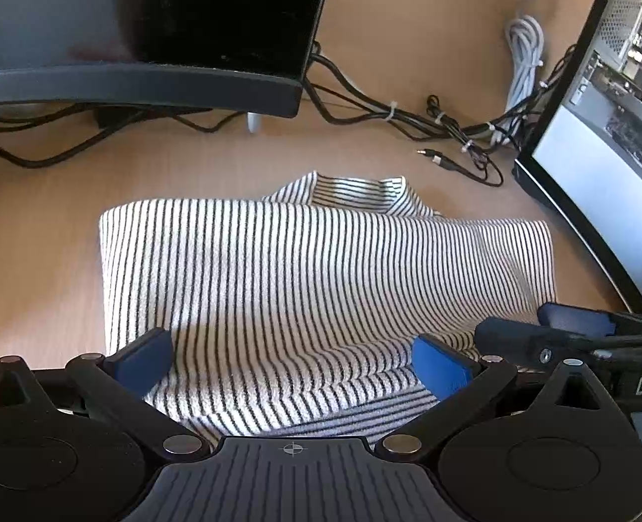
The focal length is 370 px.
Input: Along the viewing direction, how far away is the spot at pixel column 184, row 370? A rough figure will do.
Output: about 133 mm
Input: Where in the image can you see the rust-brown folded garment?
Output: I can't answer that: there isn't a rust-brown folded garment in the photo.
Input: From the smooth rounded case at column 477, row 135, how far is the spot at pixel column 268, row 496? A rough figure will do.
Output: I can't see the smooth rounded case here.
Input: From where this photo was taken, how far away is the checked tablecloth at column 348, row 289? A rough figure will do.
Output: I don't see any checked tablecloth in this image.
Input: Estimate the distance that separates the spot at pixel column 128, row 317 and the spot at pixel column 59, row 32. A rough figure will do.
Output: about 128 mm
